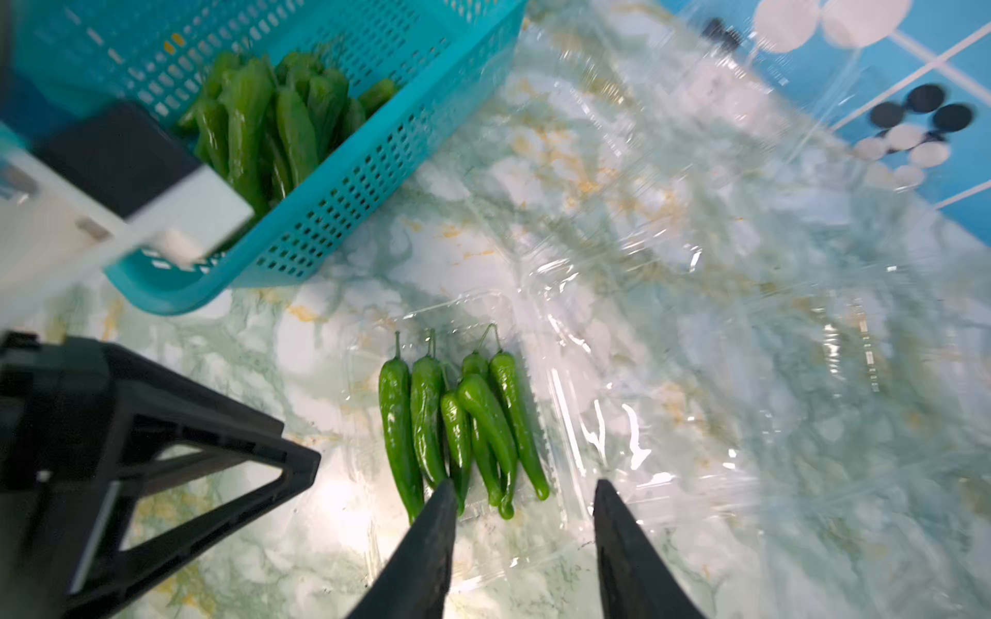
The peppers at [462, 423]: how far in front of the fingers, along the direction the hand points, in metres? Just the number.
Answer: 0.13
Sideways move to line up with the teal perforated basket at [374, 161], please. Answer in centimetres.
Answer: left by 10
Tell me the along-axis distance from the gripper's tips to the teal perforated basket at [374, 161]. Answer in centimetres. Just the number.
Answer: 20
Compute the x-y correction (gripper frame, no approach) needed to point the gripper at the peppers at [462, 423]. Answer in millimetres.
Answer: left by 38; down by 105
